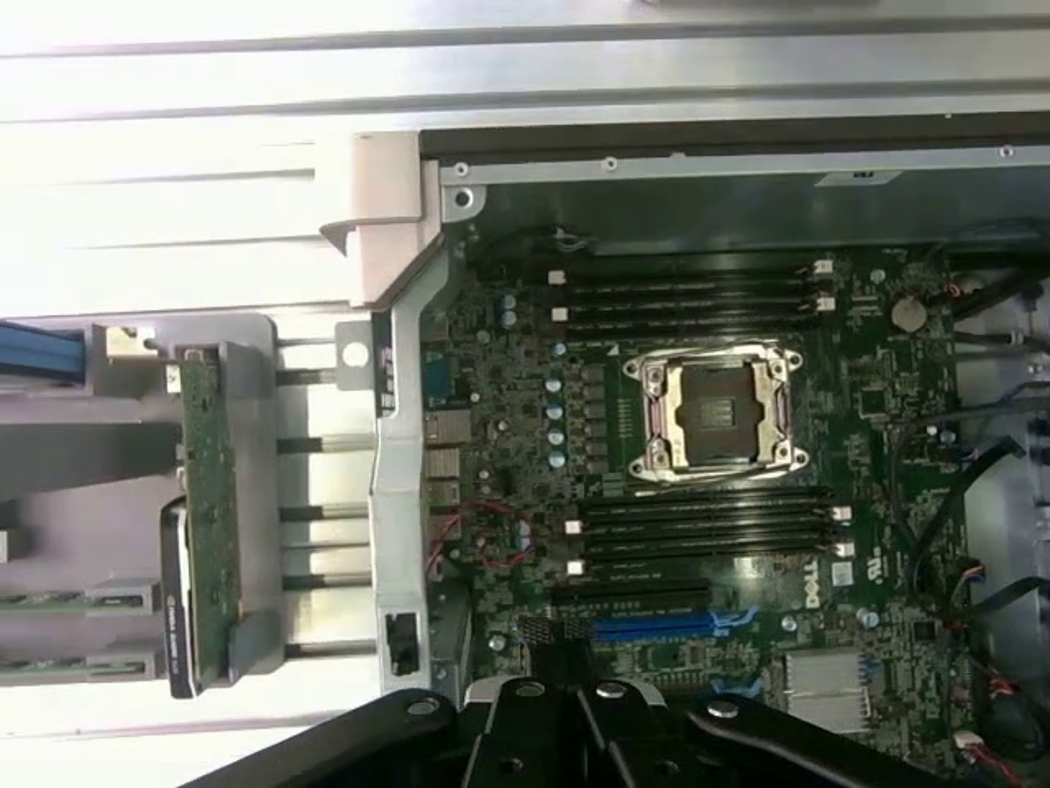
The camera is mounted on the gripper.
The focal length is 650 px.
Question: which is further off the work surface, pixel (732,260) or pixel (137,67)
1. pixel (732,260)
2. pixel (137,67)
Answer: 1

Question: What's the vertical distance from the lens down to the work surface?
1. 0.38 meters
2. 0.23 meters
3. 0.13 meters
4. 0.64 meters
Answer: 1

